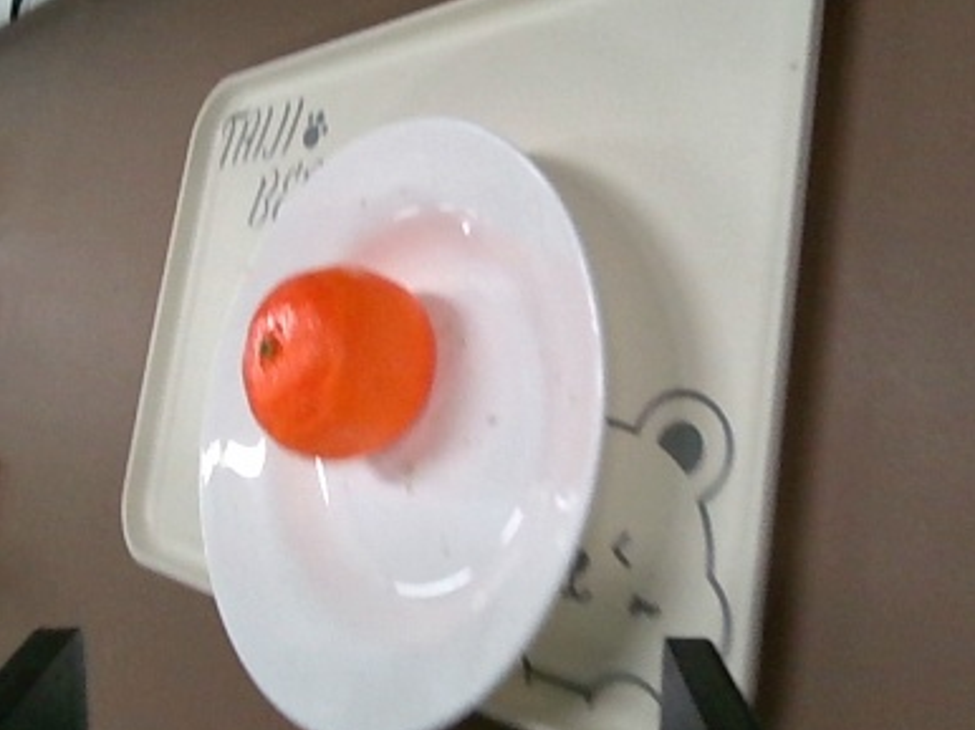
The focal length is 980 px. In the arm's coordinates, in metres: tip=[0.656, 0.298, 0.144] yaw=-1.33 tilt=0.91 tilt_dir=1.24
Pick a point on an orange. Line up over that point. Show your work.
Orange: at (342, 337)
Spot straight below the gripper: (809, 640)
Gap right in the picture ~ -0.129 m
Gap up in the picture ~ 0.102 m
Picture right, in the arm's axes = (cos(yaw), sin(yaw)) = (cos(-1.33), sin(-1.33)) = (0.238, -0.971)
Picture up, in the arm's axes = (-sin(yaw), cos(yaw)) = (0.971, 0.238)
Move = gap right * picture right + gap up * picture up = -0.129 * (0.238, -0.971) + 0.102 * (0.971, 0.238) = (0.068, 0.150) m
New position = tip + move = (0.656, 0.298) + (0.068, 0.150) = (0.724, 0.448) m
Distance to move = sqrt(0.068**2 + 0.150**2) = 0.165 m
Lined up before moving (within 0.02 m)? 0.165 >= 0.02, so no
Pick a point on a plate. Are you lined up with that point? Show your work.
Plate: at (385, 582)
Spot straight below the gripper: (809, 640)
Gap right in the picture ~ -0.163 m
Gap up in the picture ~ 0.021 m
Picture right, in the arm's axes = (cos(yaw), sin(yaw)) = (cos(-1.33), sin(-1.33)) = (0.238, -0.971)
Picture up, in the arm's axes = (-sin(yaw), cos(yaw)) = (0.971, 0.238)
Move = gap right * picture right + gap up * picture up = -0.163 * (0.238, -0.971) + 0.021 * (0.971, 0.238) = (-0.018, 0.163) m
New position = tip + move = (0.656, 0.298) + (-0.018, 0.163) = (0.638, 0.461) m
Distance to move = sqrt((-0.018)**2 + 0.163**2) = 0.164 m
Lined up (within 0.02 m)? 0.164 >= 0.02, so no
